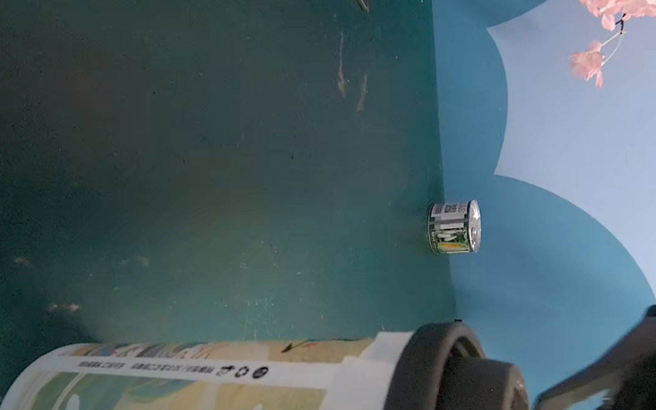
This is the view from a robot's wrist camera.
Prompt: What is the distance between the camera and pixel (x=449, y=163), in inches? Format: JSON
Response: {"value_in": 24.2}

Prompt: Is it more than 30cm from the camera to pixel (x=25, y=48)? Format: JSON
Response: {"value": false}

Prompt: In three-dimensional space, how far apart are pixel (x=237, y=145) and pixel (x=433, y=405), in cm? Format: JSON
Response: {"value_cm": 21.4}

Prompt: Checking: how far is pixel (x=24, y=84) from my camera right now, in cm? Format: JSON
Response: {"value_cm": 17.6}

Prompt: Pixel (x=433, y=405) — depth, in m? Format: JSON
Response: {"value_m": 0.079}

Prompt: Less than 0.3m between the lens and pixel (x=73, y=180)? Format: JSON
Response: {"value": true}

